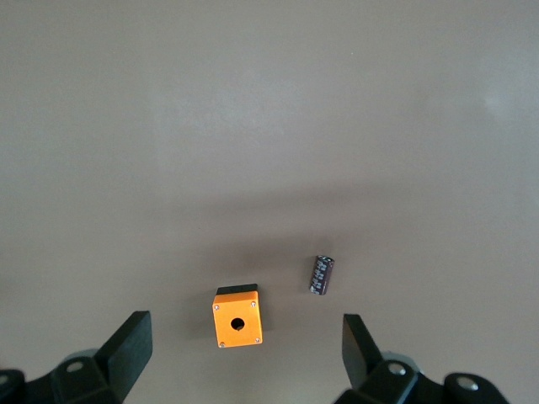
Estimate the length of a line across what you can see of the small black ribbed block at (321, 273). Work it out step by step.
Physical size ≈ 6.7 cm
Endpoints: (316, 293), (326, 256)
Apparent size = √((326 - 316)² + (293 - 256)²) = 38 px
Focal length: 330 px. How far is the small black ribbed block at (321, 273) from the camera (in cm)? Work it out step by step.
Distance from the camera = focal length × physical size / apparent size = 330 × 6.7 / 38 = 58.2 cm
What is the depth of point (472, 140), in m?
0.54
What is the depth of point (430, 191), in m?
0.56
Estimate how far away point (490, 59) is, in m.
0.52
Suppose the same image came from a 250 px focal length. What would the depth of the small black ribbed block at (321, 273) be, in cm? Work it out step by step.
Distance from the camera = focal length × physical size / apparent size = 250 × 6.7 / 38 = 44.1 cm
